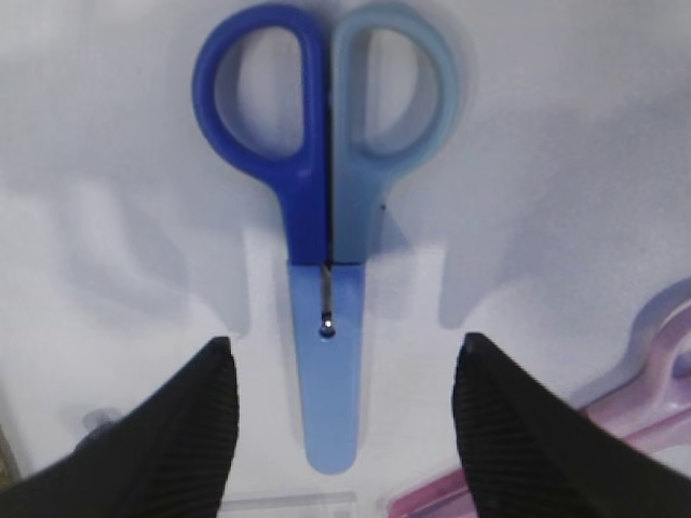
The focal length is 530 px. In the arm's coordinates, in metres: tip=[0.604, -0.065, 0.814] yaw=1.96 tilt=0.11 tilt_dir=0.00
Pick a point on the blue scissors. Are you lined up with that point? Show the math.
Blue scissors: pixel (329, 270)
Going straight down, the gripper lands at: (343, 324)
Offset right in the image ≈ -0.002 m
Offset up in the image ≈ 0.015 m
Image right, in the arm's axes = (cos(yaw), sin(yaw)) = (cos(1.96), sin(1.96)) = (-0.379, 0.925)
Image up, in the arm's axes = (-sin(yaw), cos(yaw)) = (-0.925, -0.379)
Move = offset right × image right + offset up × image up = -0.002 × (-0.379, 0.925) + 0.015 × (-0.925, -0.379) = (-0.013, -0.008) m
Goal = tip + move = (0.604, -0.065) + (-0.013, -0.008) = (0.591, -0.073) m
Length of the move = √((-0.013)² + (-0.008)²) = 0.015 m
Lined up (within 0.02 m)? 0.015 < 0.02, so yes
